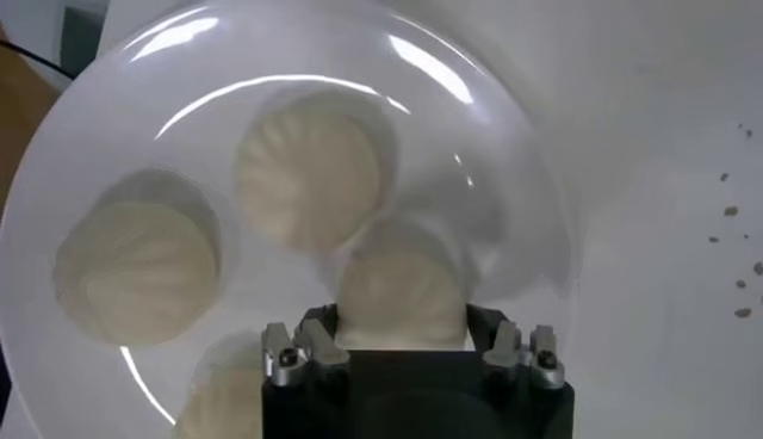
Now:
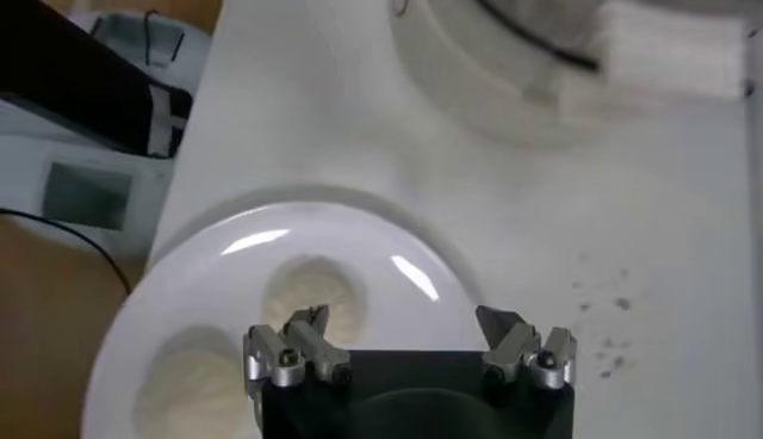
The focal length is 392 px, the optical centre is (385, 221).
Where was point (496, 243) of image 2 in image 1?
[607, 98]
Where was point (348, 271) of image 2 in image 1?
[373, 113]
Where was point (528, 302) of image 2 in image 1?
[641, 193]
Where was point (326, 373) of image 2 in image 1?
on the gripper
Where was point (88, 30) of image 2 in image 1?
out of view
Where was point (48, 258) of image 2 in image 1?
hidden
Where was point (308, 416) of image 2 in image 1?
on the gripper
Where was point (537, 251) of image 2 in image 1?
[671, 116]
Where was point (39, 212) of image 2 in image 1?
[59, 64]
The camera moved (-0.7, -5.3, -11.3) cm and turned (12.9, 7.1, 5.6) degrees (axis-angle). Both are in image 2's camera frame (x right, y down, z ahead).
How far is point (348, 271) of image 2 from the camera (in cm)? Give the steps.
Same point in image 1: (373, 113)
Lens distortion: small
Without the rotation = (373, 113) rotated by (-12.9, -7.1, -5.6) degrees = (319, 207)
Disparity in y = 207 − 271 = -64 px
Pixels from centre = 207 − 221 = -14 px
Depth = (focal length × move down − pixels from centre × move ahead) ÷ disparity = (392 × (-5.3) − (-14) × (-11.3)) ÷ (-64) = (-2077.6 − 158.2) ÷ (-64) = -2235.8 ÷ (-64) = 34.9 cm
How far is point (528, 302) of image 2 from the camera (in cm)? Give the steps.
Same point in image 1: (641, 193)
Lens distortion: small
Without the rotation = (641, 193) rotated by (-12.9, -7.1, -5.6) degrees = (578, 260)
Disparity in x = 578 − 528 = 50 px
Pixels from centre = 578 − 385 = 193 px
Depth = (focal length × move right − pixels from centre × move ahead) ÷ disparity = (392 × (-0.7) − 193 × (-11.3)) ÷ 50 = (-274.4 − (-2180.9)) ÷ 50 = 1906.5 ÷ 50 = 38.1 cm
